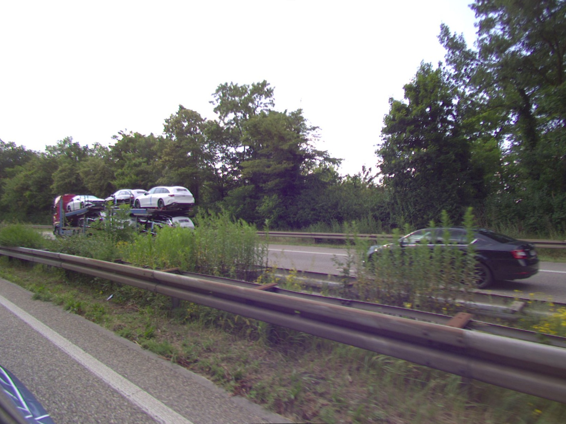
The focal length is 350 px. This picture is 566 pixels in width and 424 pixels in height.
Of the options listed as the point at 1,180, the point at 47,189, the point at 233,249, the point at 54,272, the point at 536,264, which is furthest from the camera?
the point at 1,180

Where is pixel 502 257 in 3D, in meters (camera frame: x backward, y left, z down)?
(-7.93, -5.03, 1.01)

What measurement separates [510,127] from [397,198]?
16314 mm

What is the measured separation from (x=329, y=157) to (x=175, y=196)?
475 inches

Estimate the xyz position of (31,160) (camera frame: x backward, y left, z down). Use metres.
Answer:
(-72.61, 50.57, -10.06)

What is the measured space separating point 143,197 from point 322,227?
39.1 ft

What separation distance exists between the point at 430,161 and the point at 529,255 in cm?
1228

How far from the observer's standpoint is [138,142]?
49804mm

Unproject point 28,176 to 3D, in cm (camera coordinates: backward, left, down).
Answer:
(-6095, 4286, -591)

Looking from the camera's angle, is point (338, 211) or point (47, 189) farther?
point (47, 189)

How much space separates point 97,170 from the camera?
147 feet

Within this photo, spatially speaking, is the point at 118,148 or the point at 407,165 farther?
the point at 118,148

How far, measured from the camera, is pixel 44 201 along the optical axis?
194 ft

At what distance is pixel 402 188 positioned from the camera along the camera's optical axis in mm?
20625

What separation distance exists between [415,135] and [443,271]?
39.5 ft

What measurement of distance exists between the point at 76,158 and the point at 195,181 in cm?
3284

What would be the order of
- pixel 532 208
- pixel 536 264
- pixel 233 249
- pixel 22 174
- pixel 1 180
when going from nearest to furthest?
pixel 233 249 < pixel 536 264 < pixel 532 208 < pixel 22 174 < pixel 1 180

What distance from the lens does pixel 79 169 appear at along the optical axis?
5329 centimetres

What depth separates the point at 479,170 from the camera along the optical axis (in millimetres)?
20571

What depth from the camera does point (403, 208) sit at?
66.7 ft

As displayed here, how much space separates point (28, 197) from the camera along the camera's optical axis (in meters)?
59.8

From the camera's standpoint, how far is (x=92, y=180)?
43991 mm
